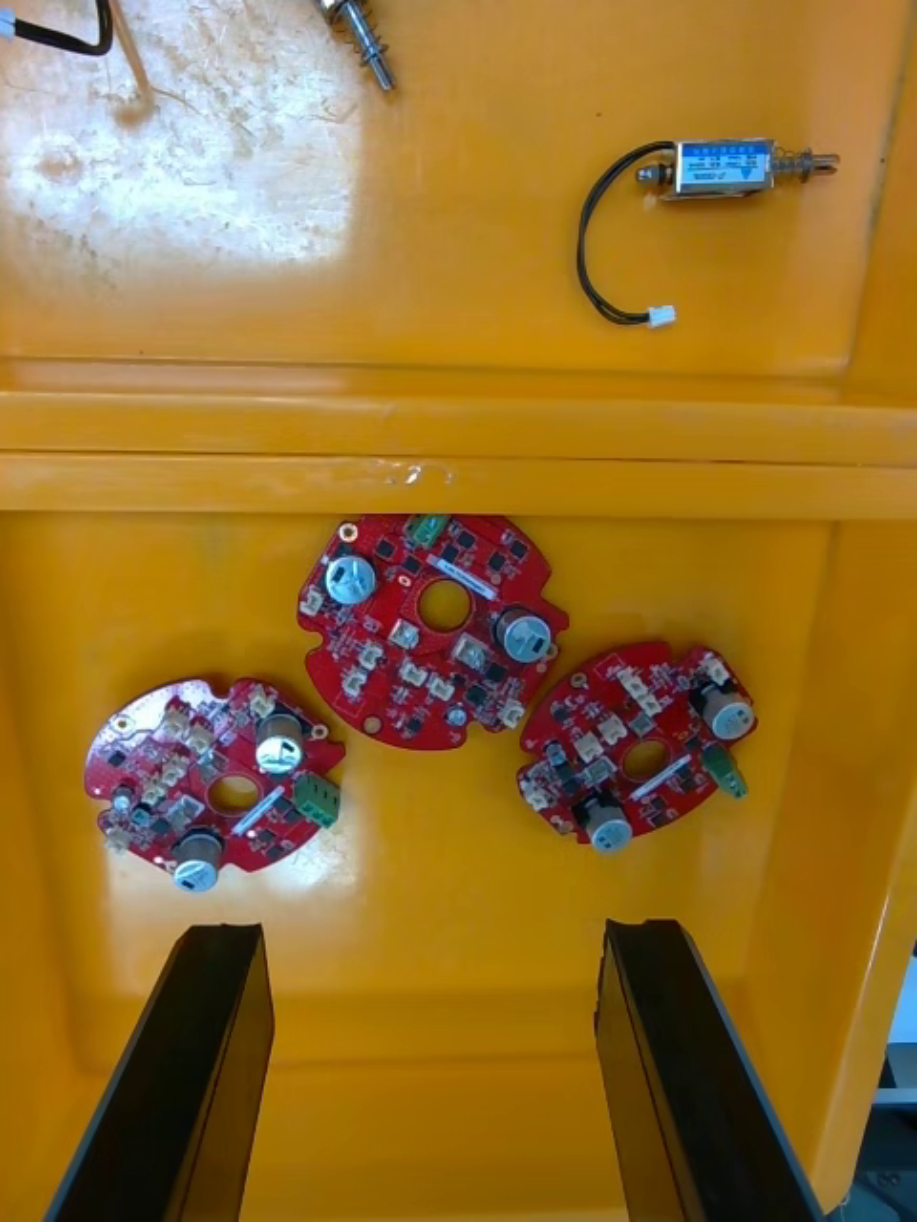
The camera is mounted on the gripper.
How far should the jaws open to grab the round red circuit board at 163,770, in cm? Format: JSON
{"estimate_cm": 9}
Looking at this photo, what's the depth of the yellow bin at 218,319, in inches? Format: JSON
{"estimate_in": 9}
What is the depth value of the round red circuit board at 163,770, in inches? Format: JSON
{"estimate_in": 11}
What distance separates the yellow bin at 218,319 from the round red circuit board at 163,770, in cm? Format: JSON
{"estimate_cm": 16}
